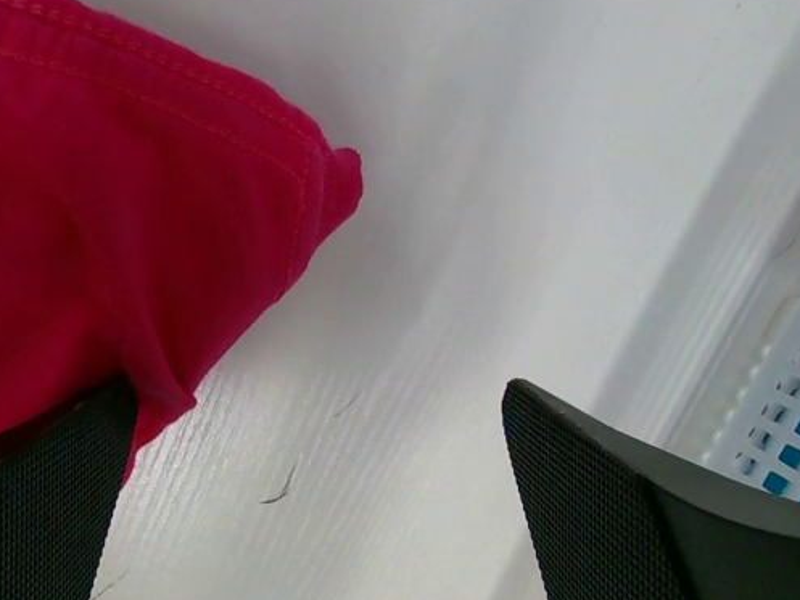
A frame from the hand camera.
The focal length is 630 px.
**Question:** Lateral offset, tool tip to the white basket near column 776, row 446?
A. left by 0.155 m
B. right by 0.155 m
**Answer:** B

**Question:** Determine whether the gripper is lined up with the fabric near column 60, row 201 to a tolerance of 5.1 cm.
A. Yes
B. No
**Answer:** B

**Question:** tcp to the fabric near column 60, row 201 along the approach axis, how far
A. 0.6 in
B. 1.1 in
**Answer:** A

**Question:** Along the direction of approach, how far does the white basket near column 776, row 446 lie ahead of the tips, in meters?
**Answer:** 0.018 m

